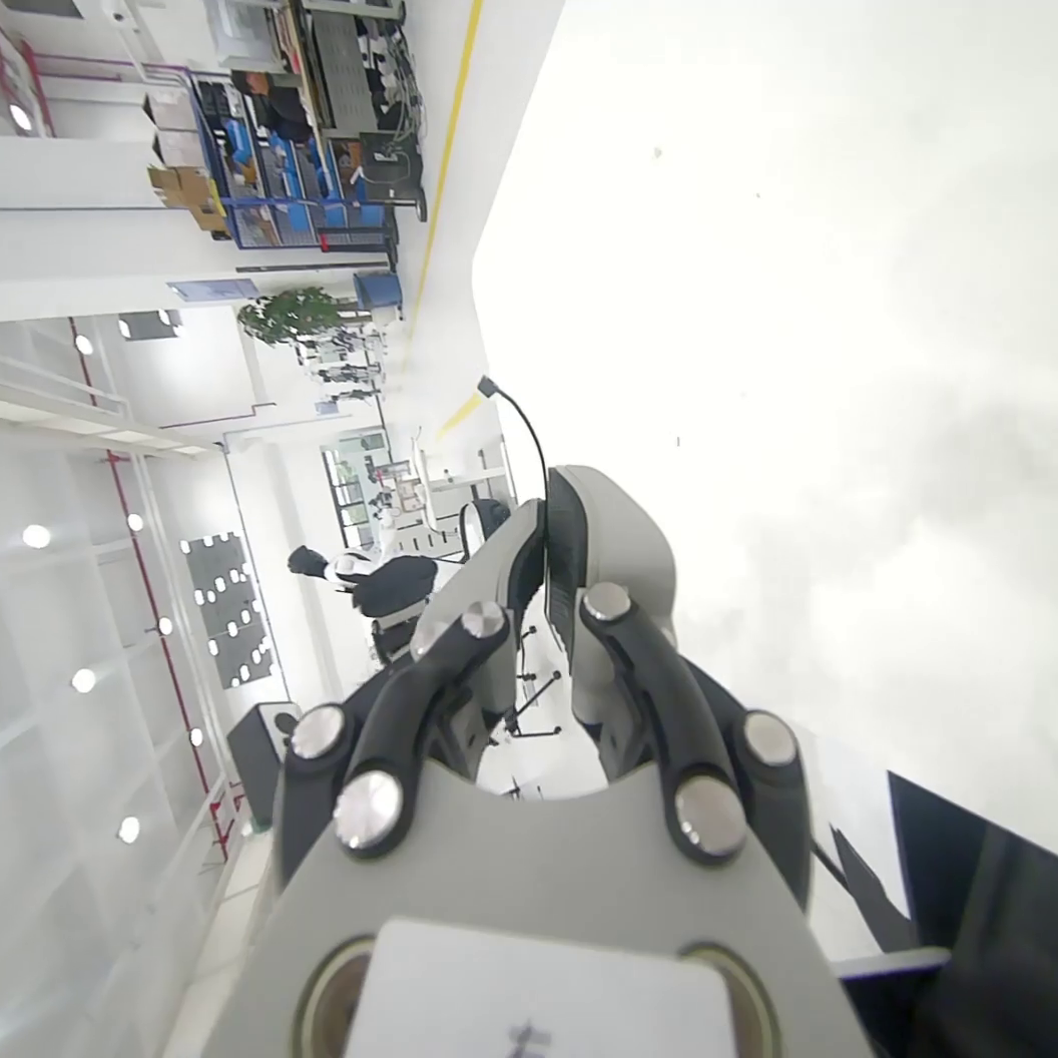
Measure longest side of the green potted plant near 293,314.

115 centimeters.

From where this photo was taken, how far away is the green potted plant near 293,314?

541 centimeters.

